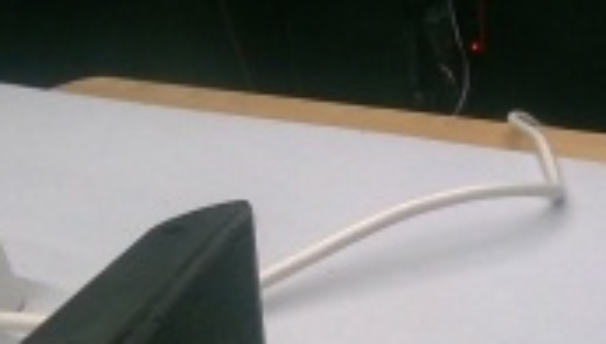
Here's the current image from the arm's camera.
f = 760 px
Question: Is the point at column 54, row 124 more remote from the camera than the point at column 586, row 107?
Answer: no

Question: how far away is the point at column 120, row 187 from the camera in this shot
(in centimetres)
Answer: 48 centimetres

Question: Which of the point at column 229, row 191 or the point at column 422, row 86 is the shorter distance from the camera?
Answer: the point at column 229, row 191

